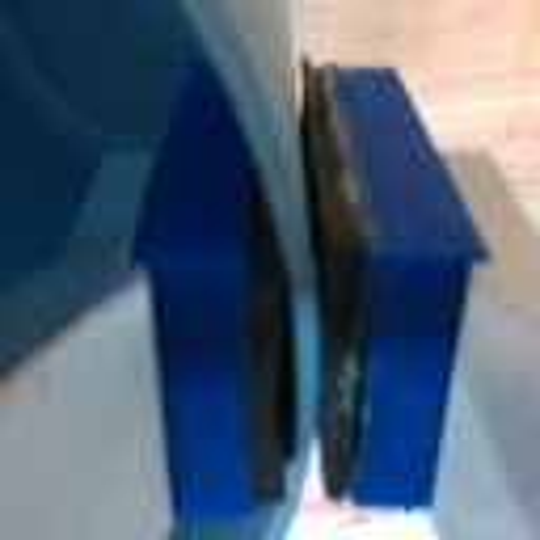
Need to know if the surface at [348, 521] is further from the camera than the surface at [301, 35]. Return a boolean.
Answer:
true
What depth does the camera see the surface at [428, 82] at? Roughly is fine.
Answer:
31 cm
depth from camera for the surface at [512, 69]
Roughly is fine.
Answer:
30 cm
